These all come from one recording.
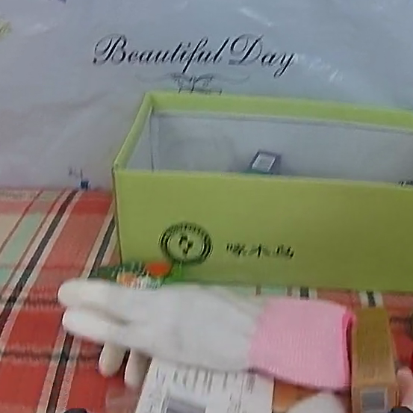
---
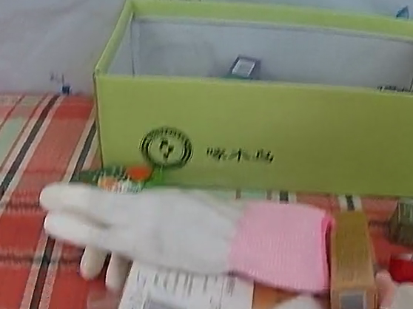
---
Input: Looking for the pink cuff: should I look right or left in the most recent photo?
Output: right
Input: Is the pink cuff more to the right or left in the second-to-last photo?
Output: right
